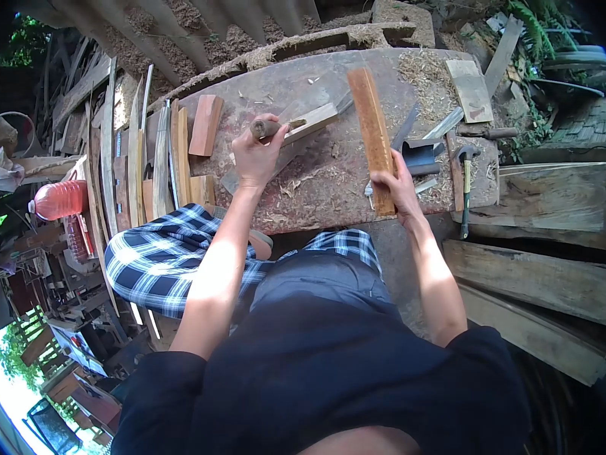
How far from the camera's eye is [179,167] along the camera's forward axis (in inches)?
24.05

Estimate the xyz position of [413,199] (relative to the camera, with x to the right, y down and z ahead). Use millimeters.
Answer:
(193, -50, 375)

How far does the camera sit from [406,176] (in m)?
0.40

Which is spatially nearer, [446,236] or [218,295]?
[218,295]

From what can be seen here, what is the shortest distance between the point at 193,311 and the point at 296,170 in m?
0.44

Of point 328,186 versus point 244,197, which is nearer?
point 244,197

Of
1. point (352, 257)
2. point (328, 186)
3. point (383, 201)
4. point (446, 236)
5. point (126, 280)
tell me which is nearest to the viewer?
point (126, 280)

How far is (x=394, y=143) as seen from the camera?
54.7 centimetres

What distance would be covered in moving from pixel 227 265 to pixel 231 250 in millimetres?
23

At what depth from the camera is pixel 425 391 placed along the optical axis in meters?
0.13

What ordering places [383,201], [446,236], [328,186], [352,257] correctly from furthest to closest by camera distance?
[446,236], [328,186], [352,257], [383,201]

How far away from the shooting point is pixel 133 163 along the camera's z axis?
24.72 inches

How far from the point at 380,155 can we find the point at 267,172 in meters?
0.20

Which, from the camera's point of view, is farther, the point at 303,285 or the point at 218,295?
the point at 303,285

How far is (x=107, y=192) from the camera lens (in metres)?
0.69

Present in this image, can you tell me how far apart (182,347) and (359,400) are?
0.673 ft

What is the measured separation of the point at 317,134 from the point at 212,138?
0.974 feet

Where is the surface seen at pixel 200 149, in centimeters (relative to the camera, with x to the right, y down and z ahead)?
(-28.3, -21.9, 57.8)

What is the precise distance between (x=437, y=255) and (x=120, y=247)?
0.51m

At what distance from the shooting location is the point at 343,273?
372 mm

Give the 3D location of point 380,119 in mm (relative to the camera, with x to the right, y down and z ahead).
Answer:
(141, -194, 373)

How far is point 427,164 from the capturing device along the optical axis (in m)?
0.53

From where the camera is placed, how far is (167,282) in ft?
1.00
